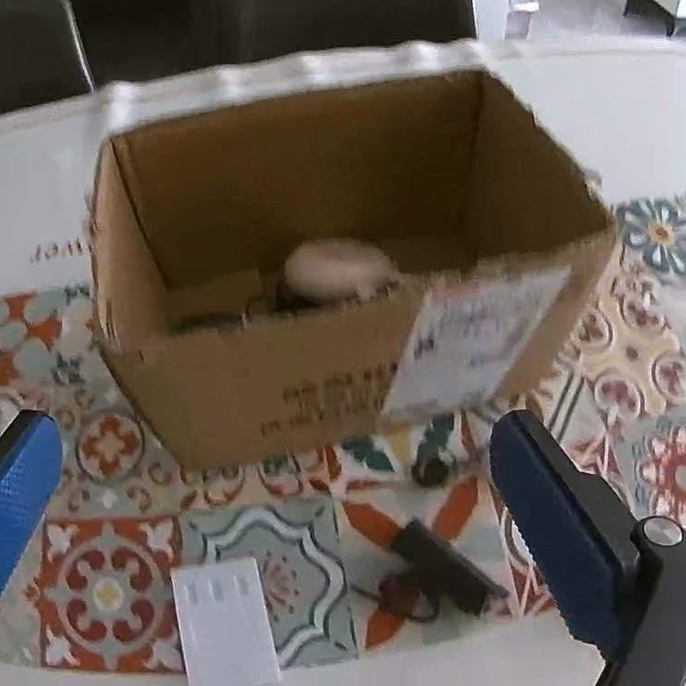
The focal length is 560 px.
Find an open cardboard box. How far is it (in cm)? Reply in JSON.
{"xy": [236, 402], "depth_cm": 25.5}
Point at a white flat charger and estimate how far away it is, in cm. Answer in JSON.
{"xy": [228, 633], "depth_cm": 25.1}
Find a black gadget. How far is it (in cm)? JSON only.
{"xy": [443, 569], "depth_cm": 25.1}
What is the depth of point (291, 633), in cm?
26.1
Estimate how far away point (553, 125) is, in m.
0.51
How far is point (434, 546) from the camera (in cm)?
25.9
